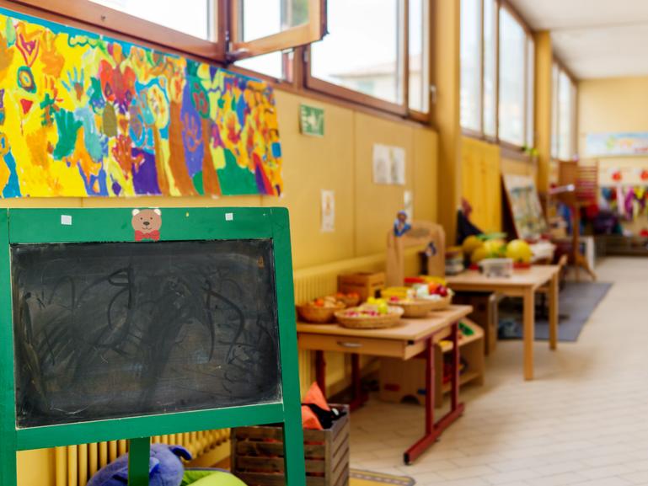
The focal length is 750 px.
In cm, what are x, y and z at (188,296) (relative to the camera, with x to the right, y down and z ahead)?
(-35, 14, 194)

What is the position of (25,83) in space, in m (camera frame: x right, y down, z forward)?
(-0.90, -0.48, 2.26)

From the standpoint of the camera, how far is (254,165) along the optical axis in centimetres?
343

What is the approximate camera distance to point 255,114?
3444mm

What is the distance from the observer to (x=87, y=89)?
2485 mm

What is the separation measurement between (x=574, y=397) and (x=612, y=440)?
78 centimetres

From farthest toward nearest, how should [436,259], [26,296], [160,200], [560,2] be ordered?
[560,2] → [436,259] → [160,200] → [26,296]

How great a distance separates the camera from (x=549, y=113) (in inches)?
427

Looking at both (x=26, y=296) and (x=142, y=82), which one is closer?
(x=26, y=296)

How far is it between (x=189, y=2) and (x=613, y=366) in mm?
3733

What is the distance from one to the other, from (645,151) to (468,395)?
38.6 ft

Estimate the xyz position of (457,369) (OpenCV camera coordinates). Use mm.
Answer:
(725, 684, 4039)

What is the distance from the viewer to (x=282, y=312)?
1972 mm

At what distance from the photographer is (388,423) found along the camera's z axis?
397 centimetres

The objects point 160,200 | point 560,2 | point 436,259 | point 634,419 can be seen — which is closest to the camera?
point 160,200

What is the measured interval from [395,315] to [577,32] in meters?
8.25

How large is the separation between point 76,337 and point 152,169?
1134mm

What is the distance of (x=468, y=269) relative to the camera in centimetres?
580

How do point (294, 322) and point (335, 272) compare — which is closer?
point (294, 322)

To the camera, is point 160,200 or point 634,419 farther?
point 634,419

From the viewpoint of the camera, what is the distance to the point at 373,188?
496 cm

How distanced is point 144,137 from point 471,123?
5565 mm

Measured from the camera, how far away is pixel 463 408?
4156 millimetres
